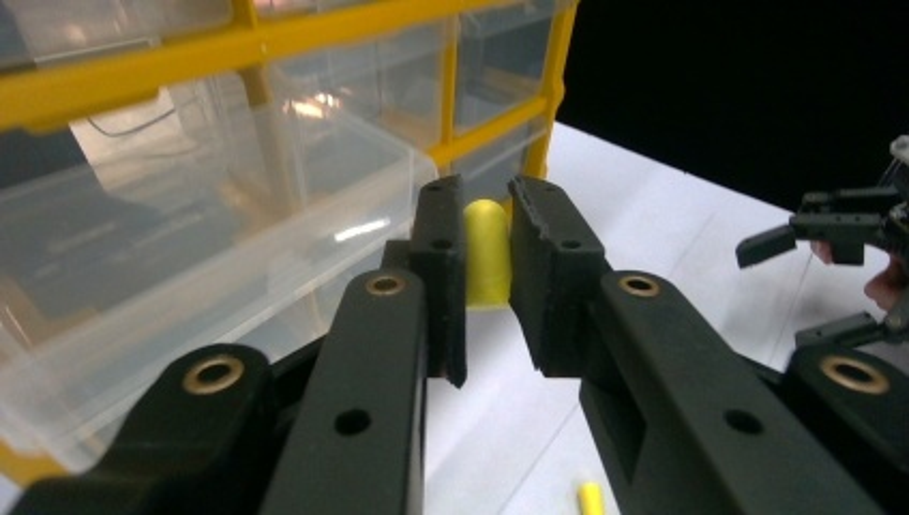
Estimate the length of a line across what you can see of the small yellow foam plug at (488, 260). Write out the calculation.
Actual size ≈ 2.4 cm
Endpoints: (487, 200), (490, 307)
Size in pixels = √((490 - 487)² + (307 - 200)²) = 107 px
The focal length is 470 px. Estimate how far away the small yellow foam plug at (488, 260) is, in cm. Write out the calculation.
Depth = focal length × actual size / size in pixels = 470 × 2.4 / 107 = 10.5 cm
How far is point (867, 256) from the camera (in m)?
0.447
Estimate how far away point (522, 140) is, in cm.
37.6
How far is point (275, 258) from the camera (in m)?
0.121
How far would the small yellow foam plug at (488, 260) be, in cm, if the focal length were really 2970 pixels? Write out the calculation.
Depth = focal length × actual size / size in pixels = 2970 × 2.4 / 107 = 66.6 cm
